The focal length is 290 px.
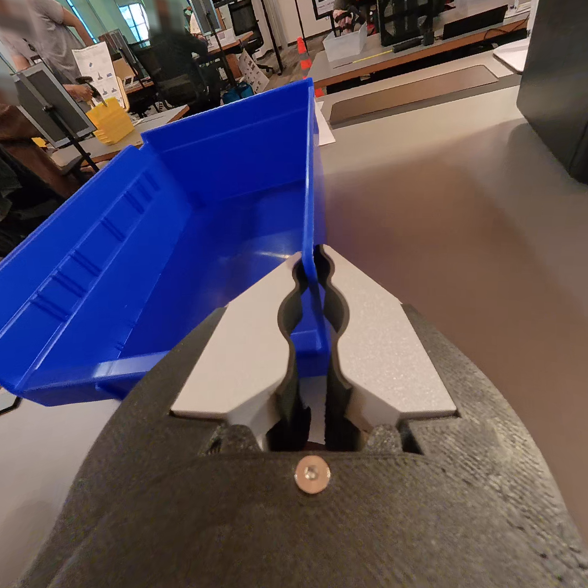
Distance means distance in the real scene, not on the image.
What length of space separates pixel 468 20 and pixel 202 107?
3.287 metres

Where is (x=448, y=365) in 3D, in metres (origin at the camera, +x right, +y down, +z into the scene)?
(0.041, 0.019, 0.073)

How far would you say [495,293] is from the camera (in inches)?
7.25

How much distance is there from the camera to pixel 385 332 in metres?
0.085

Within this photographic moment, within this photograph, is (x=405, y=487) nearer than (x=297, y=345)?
Yes

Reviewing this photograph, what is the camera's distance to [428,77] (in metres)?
0.471

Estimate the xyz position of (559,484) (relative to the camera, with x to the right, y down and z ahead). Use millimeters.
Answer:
(116, 83, 120)

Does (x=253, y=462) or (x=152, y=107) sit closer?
(x=253, y=462)

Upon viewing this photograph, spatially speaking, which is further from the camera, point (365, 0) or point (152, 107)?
point (152, 107)

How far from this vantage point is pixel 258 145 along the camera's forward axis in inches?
13.18

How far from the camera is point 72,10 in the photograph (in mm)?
4714

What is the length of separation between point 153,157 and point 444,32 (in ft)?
5.323

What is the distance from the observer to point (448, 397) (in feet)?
0.217

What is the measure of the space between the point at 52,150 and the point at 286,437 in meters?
2.495

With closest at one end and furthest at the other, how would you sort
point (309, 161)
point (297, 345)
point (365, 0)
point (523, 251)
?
point (297, 345), point (309, 161), point (523, 251), point (365, 0)

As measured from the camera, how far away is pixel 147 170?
0.330 metres

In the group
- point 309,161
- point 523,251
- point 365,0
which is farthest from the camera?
point 365,0

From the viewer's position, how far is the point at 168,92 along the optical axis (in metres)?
3.364

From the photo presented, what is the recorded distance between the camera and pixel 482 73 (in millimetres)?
414

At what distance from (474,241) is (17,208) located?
233.0cm

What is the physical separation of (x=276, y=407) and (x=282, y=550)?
3.0cm

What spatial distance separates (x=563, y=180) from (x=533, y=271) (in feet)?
0.376

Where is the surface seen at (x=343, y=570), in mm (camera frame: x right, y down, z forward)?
(7, 39, 42)
